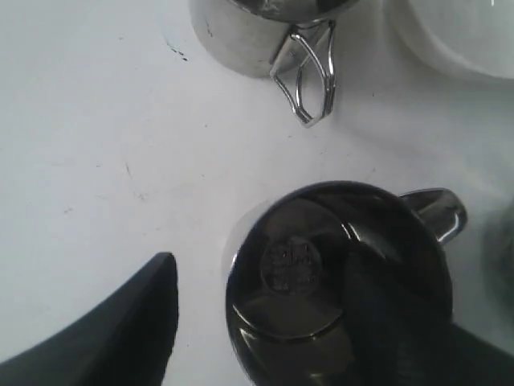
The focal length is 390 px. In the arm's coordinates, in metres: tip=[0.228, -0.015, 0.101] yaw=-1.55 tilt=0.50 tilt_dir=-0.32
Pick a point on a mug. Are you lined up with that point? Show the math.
Mug: at (286, 251)
Spot straight below the gripper: (228, 254)
Error right in the image ~ 0.028 m
Error up in the image ~ 0.002 m
Image right, in the arm's axes = (cos(yaw), sin(yaw)) = (cos(-1.55), sin(-1.55)) = (0.021, -1.000)
Image up, in the arm's axes = (-sin(yaw), cos(yaw)) = (1.000, 0.021)
Move = error right * image right + error up * image up = 0.028 * (0.021, -1.000) + 0.002 * (1.000, 0.021) = (0.003, -0.028) m
Goal = tip + move = (0.228, -0.015) + (0.003, -0.028) = (0.231, -0.043) m
Distance to move = sqrt(0.003**2 + (-0.028)**2) = 0.028 m
Lined up (within 0.02 m)? 0.028 >= 0.02, so no
